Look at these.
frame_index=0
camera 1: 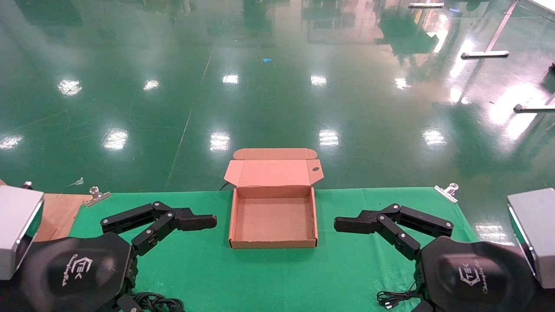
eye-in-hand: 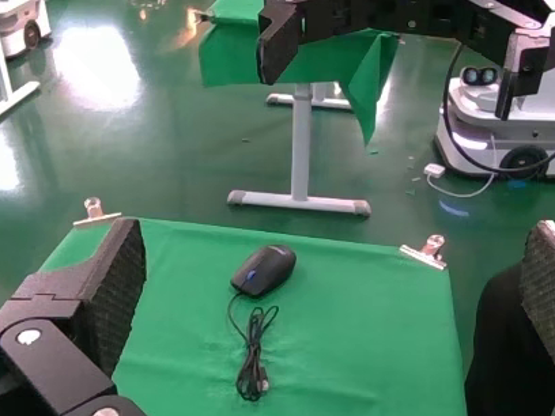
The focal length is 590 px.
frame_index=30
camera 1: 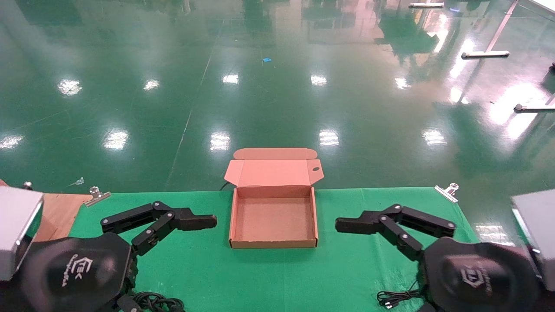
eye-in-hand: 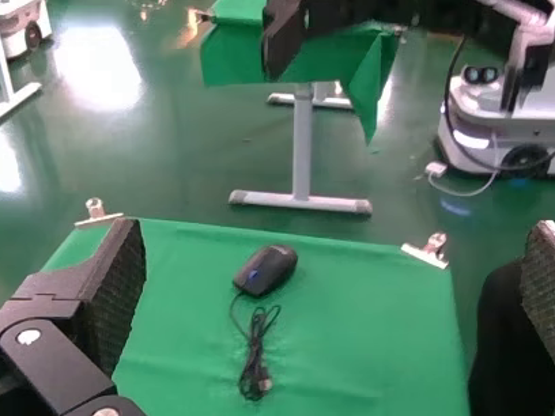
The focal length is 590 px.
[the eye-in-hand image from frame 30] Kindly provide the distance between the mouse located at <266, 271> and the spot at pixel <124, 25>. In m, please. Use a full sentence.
The distance from the mouse located at <266, 271> to the spot at pixel <124, 25> is 3.02 m.
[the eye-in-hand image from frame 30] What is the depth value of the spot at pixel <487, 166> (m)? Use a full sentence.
In camera coordinates, the spot at pixel <487, 166> has a depth of 2.08 m.
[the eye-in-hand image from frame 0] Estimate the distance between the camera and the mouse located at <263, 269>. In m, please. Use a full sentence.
From the look of it, the mouse located at <263, 269> is 0.78 m from the camera.
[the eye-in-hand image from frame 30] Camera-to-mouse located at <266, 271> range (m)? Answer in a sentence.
The distance between the camera and the mouse located at <266, 271> comes out to 0.78 m.
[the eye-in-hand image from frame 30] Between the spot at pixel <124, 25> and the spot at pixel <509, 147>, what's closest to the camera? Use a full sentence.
Looking at the spot at pixel <124, 25> and the spot at pixel <509, 147>, the camera sits closer to the spot at pixel <509, 147>.
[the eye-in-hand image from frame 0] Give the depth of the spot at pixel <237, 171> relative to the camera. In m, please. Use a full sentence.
Measured from the camera, the spot at pixel <237, 171> is 2.17 m away.
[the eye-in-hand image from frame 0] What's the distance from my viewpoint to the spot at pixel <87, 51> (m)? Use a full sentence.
Along the camera's viewing axis, the spot at pixel <87, 51> is 3.09 m out.
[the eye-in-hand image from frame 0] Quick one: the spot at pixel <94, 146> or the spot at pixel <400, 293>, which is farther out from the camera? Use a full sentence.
Of the two, the spot at pixel <400, 293> and the spot at pixel <94, 146>, the farther is the spot at pixel <94, 146>.
